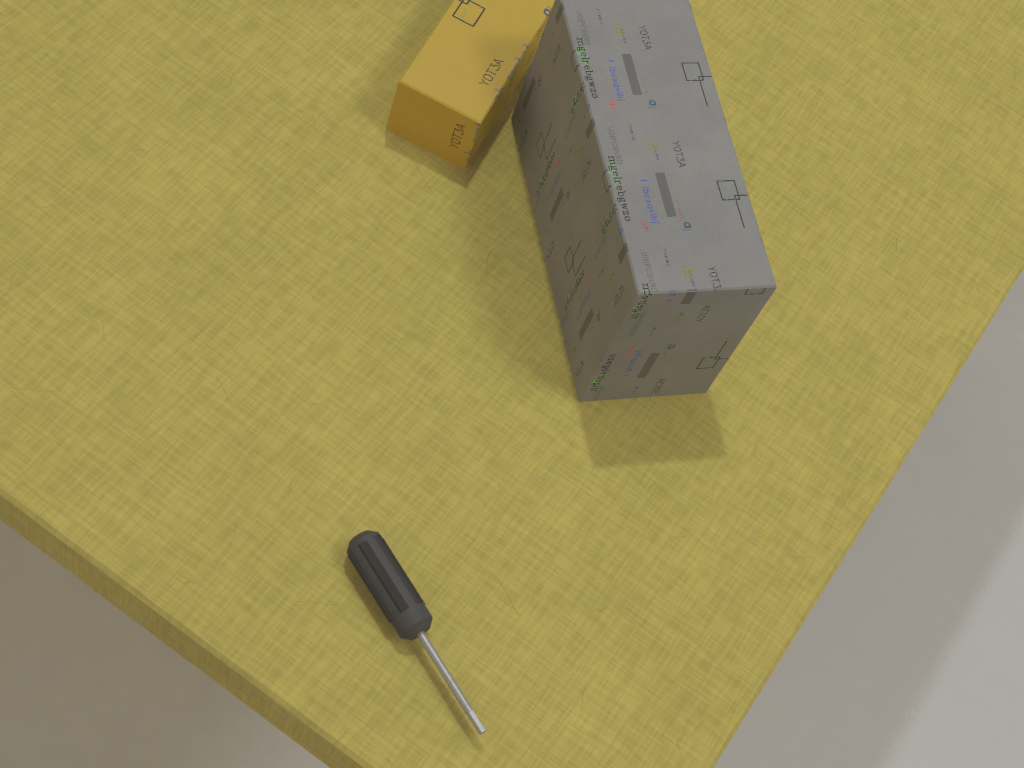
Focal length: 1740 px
[request] i need the depth for the box seen at (638, 199)
[reply] I'd say 751 mm.
[request] Please determine whether the spot at (487, 107) is closer to the camera than the screwdriver seen at (401, 603). True or false?
[reply] false
[request] Estimate the camera's range to the spot at (636, 223).
[reply] Depth: 745 mm.
